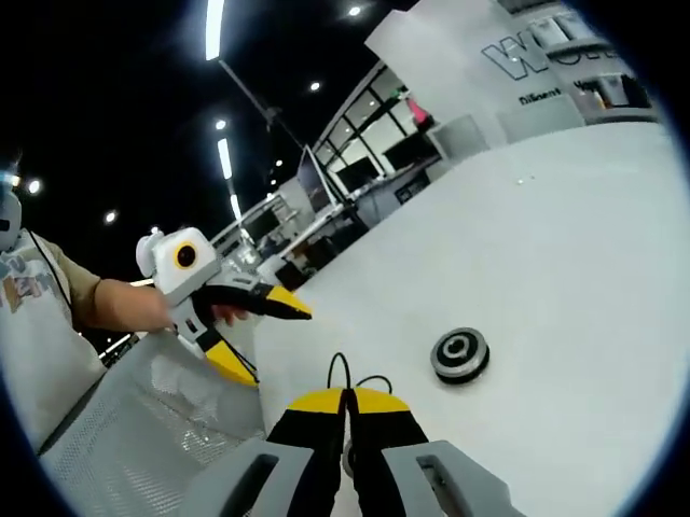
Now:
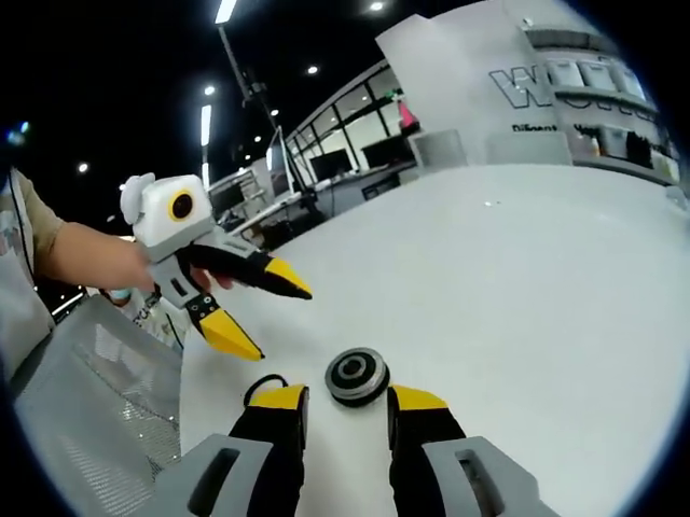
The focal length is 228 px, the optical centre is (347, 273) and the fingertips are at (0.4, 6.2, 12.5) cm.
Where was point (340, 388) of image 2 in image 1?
[444, 370]
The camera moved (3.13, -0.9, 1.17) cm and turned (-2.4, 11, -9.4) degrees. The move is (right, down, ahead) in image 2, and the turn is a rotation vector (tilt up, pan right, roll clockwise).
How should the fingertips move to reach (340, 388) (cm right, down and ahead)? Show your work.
In image 1: (444, 370)
Lens distortion: too large to triangulate
Depth ~ 13.2 cm
Right of the camera ~ -0.5 cm
Down from the camera ~ 7.3 cm
Offset = (right, down, depth) - fingertips = (-0.5, 7.3, 13.2) - (0.4, 6.2, 12.5) = (-0.9, 1.1, 0.7) cm
Would closing now pinch that exact spot? maybe
